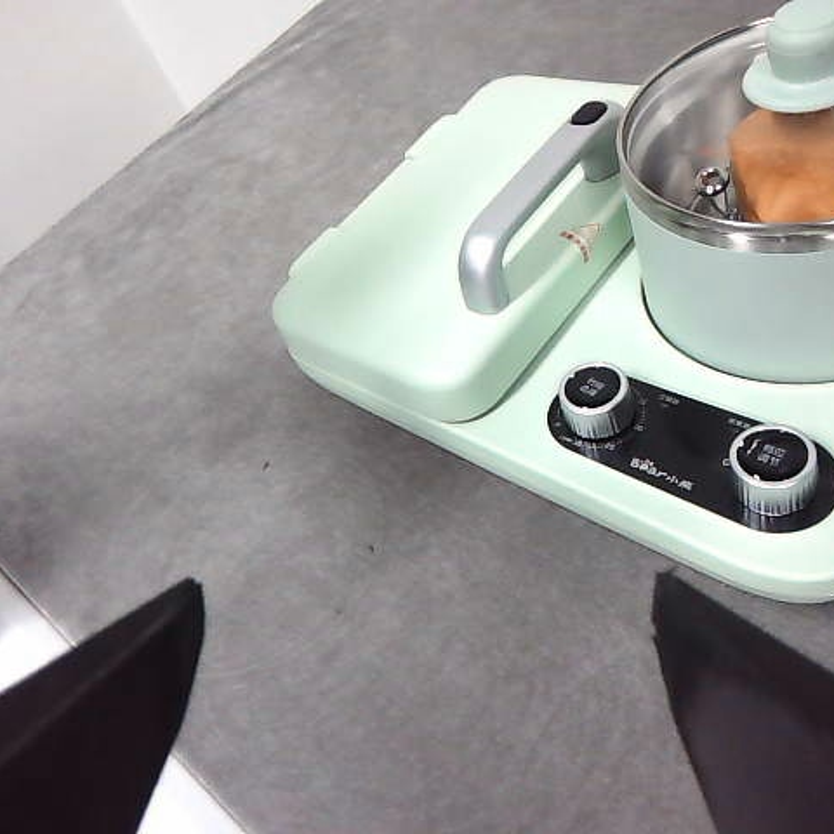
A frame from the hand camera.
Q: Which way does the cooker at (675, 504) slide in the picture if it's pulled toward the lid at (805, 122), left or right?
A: right
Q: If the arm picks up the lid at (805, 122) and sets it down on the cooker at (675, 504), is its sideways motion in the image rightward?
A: no
